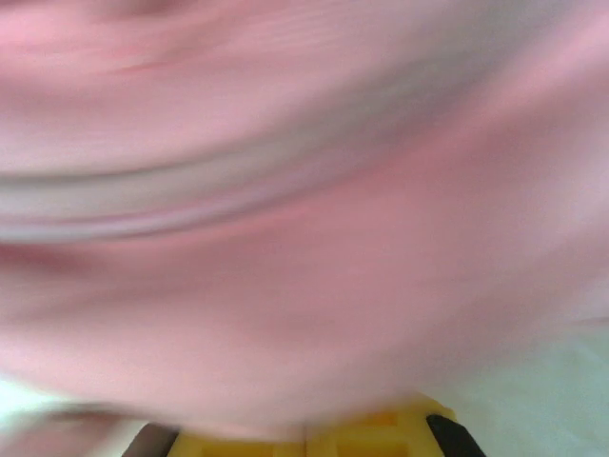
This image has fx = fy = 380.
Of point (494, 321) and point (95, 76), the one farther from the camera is point (95, 76).
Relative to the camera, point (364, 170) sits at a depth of 14.6 centimeters.
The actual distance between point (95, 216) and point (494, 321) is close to 15.7 centimeters.
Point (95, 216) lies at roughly 14.8 centimeters from the camera.
